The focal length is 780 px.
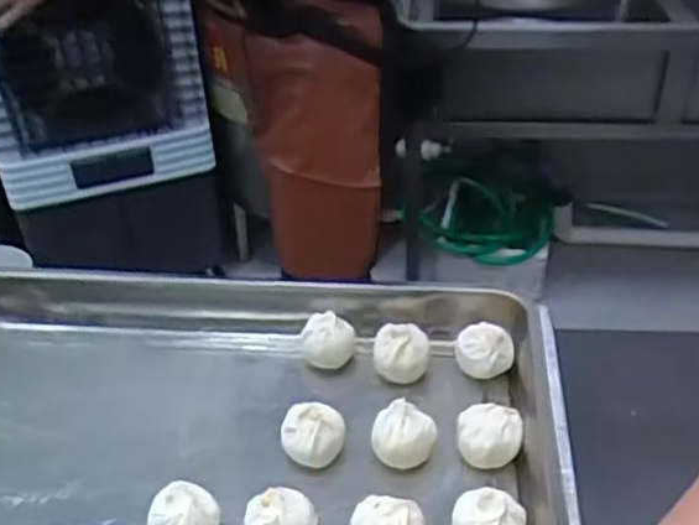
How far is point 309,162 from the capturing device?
1.133m

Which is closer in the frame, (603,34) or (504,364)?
(504,364)

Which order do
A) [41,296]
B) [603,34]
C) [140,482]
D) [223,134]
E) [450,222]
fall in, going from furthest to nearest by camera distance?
[450,222] > [223,134] > [603,34] > [41,296] > [140,482]

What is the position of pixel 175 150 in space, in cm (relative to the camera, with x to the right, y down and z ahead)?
(-39.3, -25.3, 178.7)

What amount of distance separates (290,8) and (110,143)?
85.6 centimetres

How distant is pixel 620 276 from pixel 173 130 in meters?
1.328

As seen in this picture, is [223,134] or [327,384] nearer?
[327,384]

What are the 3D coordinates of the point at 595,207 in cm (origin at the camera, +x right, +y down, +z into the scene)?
(76.5, -17.1, 238.3)

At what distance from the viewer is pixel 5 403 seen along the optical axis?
2.418 feet

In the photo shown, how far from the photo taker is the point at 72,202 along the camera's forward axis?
1779 millimetres

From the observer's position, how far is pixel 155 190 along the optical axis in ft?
6.065

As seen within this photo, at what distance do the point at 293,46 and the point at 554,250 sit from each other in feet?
4.915

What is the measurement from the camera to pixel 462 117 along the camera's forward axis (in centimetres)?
174.0

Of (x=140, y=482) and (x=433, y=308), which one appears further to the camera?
(x=433, y=308)

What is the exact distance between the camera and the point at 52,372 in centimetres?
76.2

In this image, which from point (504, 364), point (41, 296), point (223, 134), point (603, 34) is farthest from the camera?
point (223, 134)

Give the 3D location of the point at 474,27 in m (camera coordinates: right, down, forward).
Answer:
(0.239, -0.448, 1.476)

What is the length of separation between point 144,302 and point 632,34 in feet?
4.253

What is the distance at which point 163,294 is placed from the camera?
0.791 m

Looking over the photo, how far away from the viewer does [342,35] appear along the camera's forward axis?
1.048 m

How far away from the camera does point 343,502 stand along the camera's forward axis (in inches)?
24.66

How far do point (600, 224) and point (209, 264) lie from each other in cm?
119.5

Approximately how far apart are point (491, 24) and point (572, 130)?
412mm
